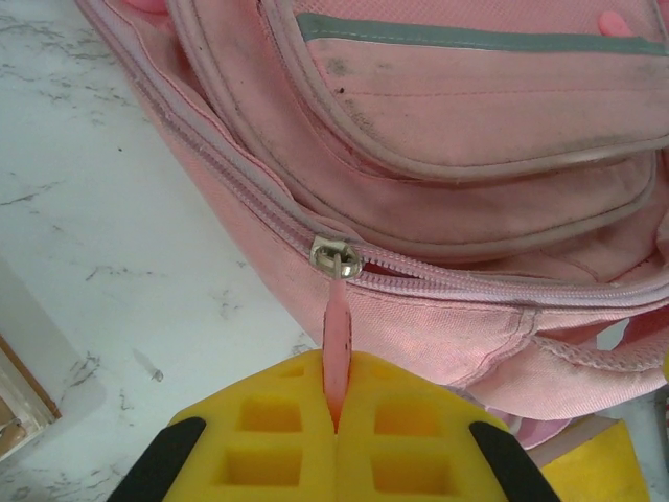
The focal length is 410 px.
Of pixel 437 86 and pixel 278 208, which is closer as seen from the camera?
pixel 278 208

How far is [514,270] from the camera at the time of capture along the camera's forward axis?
0.150m

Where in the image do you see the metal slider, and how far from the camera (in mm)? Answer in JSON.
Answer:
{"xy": [337, 257], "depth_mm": 96}

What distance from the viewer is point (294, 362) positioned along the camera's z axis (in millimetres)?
85

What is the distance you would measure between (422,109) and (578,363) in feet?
0.322

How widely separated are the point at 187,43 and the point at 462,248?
0.112m

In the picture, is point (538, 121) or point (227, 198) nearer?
point (227, 198)

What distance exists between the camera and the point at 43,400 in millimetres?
150

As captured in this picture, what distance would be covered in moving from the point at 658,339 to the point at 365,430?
0.136m

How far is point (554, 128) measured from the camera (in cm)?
16.3

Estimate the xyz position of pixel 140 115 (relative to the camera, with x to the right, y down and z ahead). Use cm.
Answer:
(-8.5, -5.9, 17.9)

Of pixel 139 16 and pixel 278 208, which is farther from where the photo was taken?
pixel 139 16

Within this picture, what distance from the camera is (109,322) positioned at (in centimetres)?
16.1

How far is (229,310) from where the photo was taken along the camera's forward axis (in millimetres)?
177

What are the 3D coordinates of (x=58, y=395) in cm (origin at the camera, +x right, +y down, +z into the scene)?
(-10.3, 5.5, 15.2)

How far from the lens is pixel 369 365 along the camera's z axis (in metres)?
0.083

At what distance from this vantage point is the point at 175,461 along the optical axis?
0.054 metres

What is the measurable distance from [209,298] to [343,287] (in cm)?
10.5
